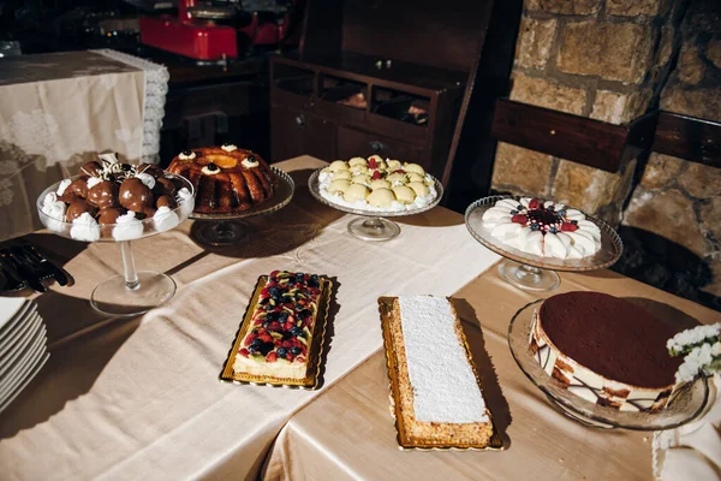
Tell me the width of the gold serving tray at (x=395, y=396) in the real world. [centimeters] 15.2
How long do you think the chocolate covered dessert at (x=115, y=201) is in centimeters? 28.3
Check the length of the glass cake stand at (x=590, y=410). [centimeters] 31.3
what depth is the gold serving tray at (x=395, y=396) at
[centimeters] 114.3
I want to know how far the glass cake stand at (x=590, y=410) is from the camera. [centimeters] 111.4
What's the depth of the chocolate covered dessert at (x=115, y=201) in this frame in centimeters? 127.7
